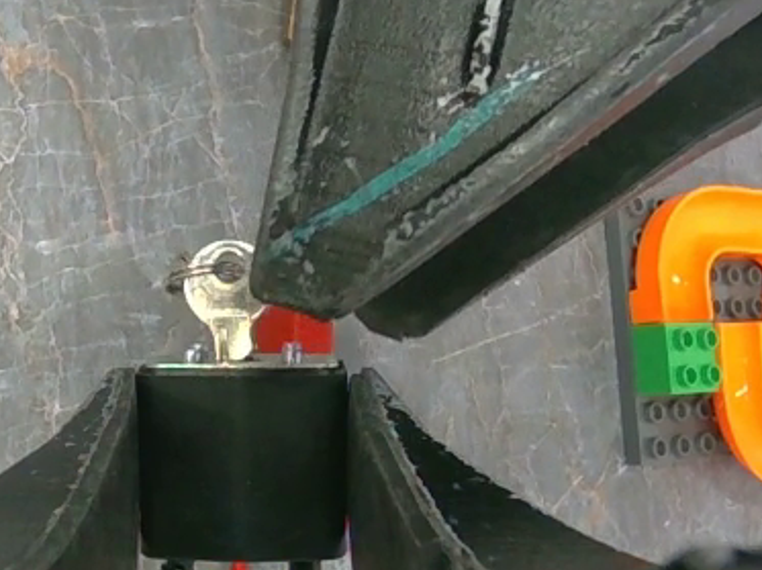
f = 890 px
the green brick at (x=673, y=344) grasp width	3.6 cm
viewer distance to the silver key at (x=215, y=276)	14.3 cm
